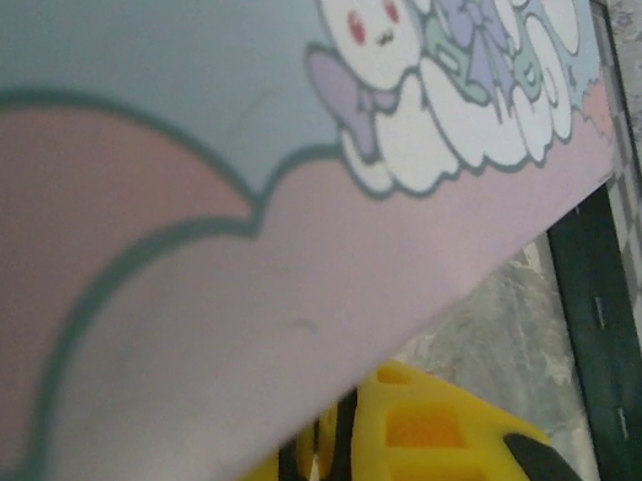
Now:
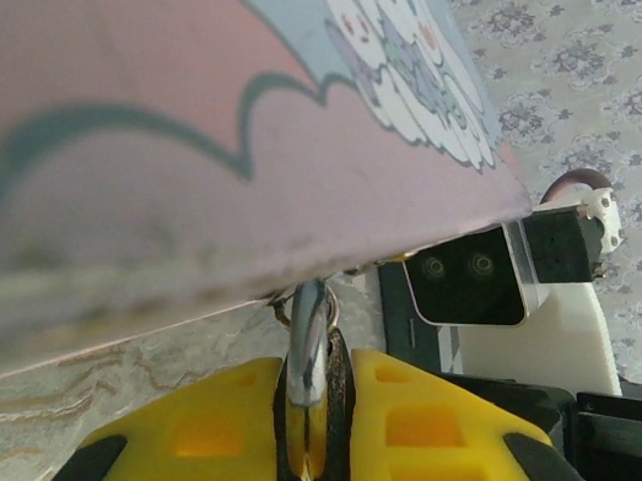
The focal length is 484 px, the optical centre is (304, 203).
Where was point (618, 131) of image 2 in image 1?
out of view
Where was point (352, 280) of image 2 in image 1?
[528, 262]
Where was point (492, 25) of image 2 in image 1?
out of view
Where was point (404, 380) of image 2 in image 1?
on the gripper
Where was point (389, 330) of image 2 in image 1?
[571, 312]
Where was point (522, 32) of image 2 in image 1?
out of view
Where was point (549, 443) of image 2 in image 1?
on the gripper
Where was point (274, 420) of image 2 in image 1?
on the gripper
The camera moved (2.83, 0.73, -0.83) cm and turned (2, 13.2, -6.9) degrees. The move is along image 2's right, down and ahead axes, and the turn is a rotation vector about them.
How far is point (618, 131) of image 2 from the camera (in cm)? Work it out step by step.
Match in image 1: out of view, so can't triangulate
Depth by eye ≈ 51.9 cm
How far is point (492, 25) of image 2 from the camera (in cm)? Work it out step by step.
Match in image 1: out of view, so can't triangulate
Depth by eye ≈ 56.3 cm
